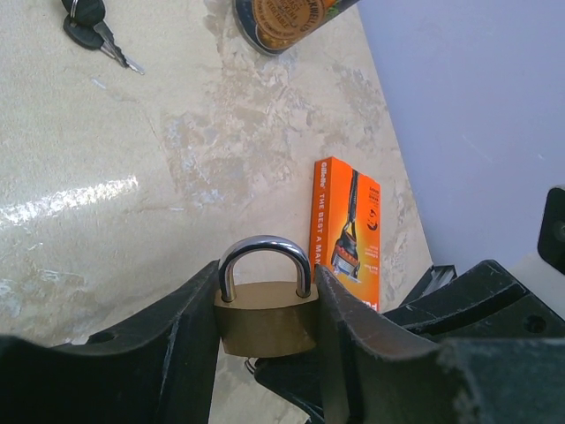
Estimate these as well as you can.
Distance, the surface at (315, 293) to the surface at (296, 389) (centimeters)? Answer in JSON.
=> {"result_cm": 4.7}
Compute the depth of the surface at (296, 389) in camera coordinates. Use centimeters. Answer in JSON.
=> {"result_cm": 14.3}
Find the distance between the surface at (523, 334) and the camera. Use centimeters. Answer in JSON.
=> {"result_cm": 13.3}
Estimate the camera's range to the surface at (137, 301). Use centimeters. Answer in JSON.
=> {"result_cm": 22.9}
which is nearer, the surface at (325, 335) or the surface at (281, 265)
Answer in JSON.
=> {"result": "surface at (325, 335)"}
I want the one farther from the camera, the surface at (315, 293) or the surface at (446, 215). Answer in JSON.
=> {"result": "surface at (446, 215)"}
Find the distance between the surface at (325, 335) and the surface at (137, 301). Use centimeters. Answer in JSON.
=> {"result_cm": 15.9}
